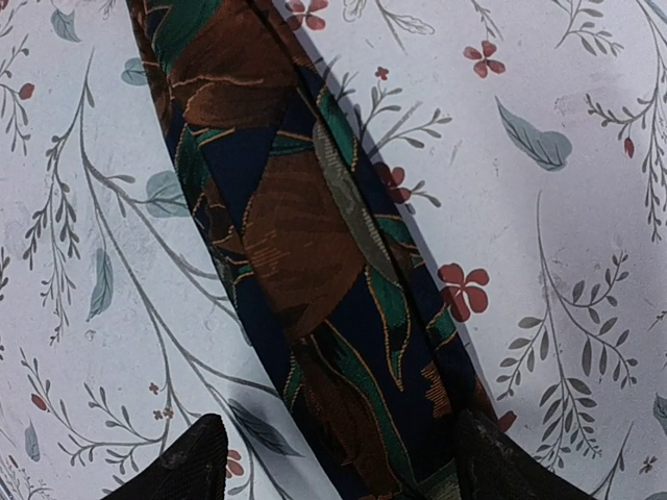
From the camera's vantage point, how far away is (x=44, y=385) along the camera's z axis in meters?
0.107

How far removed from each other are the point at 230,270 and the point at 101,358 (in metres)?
0.066

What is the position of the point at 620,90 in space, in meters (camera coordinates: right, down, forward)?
(0.097, -0.053, 0.085)

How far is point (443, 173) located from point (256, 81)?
5.5 centimetres

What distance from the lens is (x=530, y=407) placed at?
0.095m

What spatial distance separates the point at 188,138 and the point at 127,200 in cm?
3.2

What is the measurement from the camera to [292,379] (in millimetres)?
92

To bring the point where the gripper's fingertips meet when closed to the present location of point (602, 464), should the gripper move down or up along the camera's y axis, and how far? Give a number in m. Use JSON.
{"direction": "down", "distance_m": 0.033}

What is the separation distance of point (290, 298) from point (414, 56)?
0.075 m

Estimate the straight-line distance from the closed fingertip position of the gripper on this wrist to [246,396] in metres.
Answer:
0.030

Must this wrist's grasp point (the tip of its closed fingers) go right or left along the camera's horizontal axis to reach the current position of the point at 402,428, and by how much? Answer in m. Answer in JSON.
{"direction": "right", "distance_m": 0.017}

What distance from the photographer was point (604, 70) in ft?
0.279

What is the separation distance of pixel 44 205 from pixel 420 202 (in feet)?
0.430

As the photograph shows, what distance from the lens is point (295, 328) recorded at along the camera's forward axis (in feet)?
0.286

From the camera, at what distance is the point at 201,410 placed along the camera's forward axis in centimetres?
10.2

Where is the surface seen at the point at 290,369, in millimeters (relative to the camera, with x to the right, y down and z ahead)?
(-12, 33, 91)

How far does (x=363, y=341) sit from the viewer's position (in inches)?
3.38

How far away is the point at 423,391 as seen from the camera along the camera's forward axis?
0.088 meters

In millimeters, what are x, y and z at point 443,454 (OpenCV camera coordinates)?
(32, 61, 90)

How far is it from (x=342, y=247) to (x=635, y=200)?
0.099m

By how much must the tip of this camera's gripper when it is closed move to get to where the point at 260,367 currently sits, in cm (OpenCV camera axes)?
(-2.3, -1.7, 0.5)

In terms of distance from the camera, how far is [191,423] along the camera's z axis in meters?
0.102
